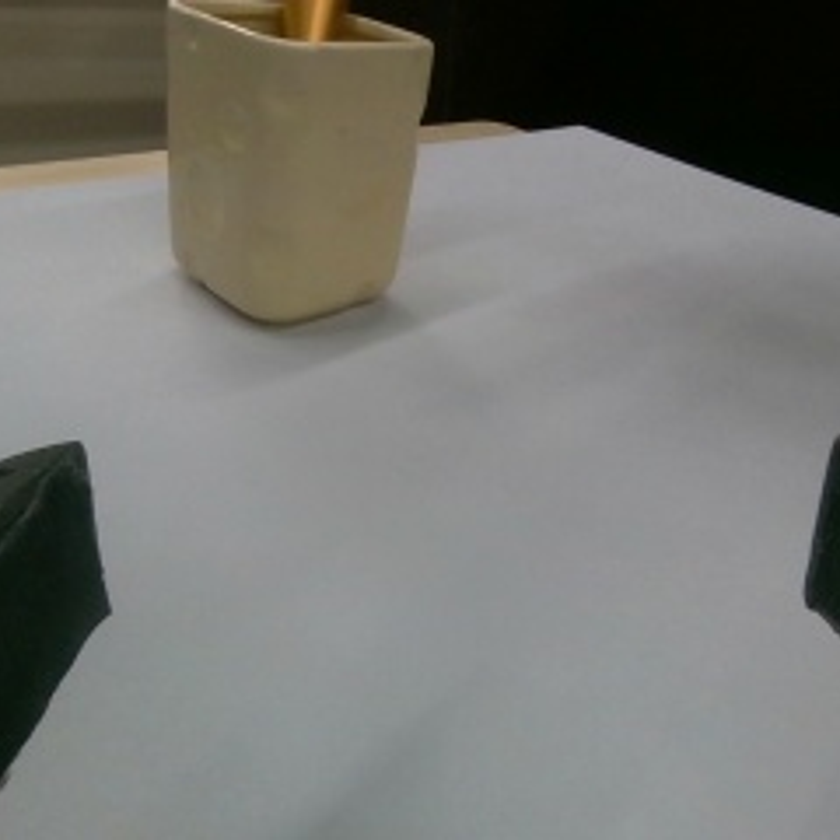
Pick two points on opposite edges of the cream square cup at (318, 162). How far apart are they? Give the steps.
Actual size ≈ 9.7 cm
Endpoints: (169, 162), (414, 162)
Size in the image = 414 - 169 = 245 px
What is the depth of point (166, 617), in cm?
18.7
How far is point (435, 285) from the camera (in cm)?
36.9
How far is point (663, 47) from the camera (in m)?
1.05
